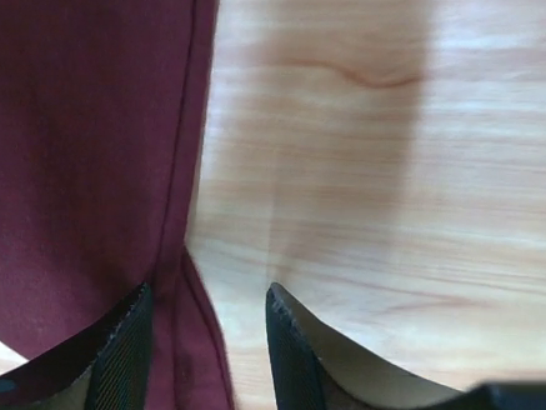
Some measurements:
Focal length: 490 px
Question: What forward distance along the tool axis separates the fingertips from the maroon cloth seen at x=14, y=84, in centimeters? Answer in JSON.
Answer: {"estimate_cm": 2.5}

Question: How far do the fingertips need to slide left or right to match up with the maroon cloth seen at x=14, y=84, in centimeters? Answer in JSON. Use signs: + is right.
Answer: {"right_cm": -4.9}

